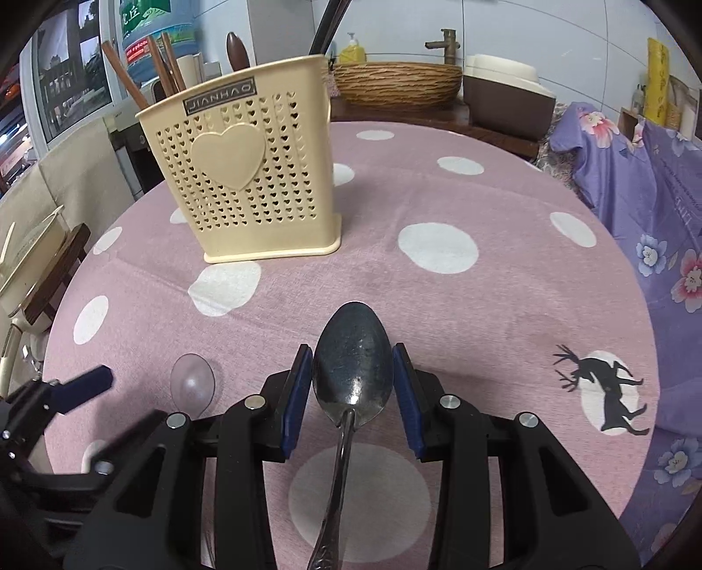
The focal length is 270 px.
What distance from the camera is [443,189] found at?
291mm

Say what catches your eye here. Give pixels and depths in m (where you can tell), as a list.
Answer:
- wicker basket (395, 83): 0.518 m
- purple flowered cloth (650, 189)
- metal spoon (353, 364): 0.110 m

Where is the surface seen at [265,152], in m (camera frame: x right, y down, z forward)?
(-0.057, -0.086, 0.157)

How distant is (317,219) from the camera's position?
20.2 centimetres

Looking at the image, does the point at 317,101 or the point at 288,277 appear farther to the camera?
the point at 288,277

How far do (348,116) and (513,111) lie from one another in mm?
400

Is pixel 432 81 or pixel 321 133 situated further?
pixel 432 81

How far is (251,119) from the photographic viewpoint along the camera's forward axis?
0.138 m

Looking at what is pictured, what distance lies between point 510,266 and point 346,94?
2.234 ft

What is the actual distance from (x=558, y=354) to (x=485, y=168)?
298mm

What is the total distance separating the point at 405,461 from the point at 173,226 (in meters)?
0.353

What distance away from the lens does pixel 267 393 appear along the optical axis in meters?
0.087

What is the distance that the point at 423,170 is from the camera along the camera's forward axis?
0.329 m

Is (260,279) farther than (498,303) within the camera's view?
Yes

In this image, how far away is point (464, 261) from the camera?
0.206 metres

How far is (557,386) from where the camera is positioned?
0.414ft

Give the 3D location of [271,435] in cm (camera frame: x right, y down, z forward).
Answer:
(-2.4, 4.5, 6.8)

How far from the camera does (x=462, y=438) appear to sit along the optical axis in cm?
6.1
